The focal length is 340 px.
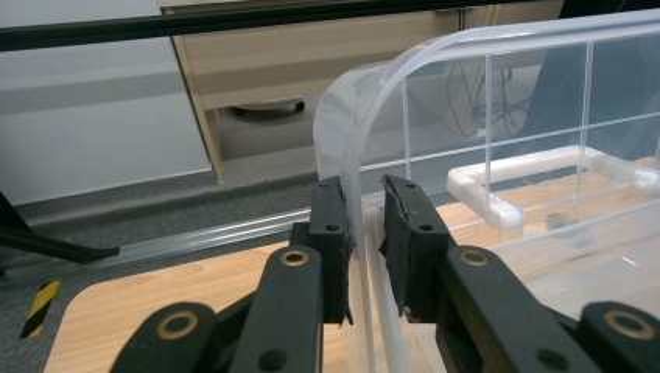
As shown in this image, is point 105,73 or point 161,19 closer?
point 161,19

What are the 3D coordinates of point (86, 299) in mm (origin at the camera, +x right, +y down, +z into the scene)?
(-248, 115, 340)

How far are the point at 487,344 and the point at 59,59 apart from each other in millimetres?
1324

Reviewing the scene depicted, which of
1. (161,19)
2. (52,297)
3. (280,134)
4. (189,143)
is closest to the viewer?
(161,19)

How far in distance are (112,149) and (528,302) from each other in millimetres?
1430

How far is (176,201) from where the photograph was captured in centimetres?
135.3

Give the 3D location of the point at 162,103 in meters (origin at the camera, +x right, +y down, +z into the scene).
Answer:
(-0.582, -0.286, 1.165)

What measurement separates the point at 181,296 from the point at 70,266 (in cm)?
104.7

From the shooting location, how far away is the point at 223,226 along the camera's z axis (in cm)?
124.2

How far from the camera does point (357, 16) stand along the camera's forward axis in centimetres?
87.8

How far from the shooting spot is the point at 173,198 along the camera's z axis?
4.490 ft

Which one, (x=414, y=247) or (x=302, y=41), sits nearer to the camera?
(x=414, y=247)

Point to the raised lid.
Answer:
(497,100)

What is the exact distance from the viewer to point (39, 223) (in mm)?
1268

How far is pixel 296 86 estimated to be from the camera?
1.295m

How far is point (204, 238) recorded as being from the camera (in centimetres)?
119.9

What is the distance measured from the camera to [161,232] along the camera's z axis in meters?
1.234

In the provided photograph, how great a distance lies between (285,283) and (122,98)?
1.294 meters
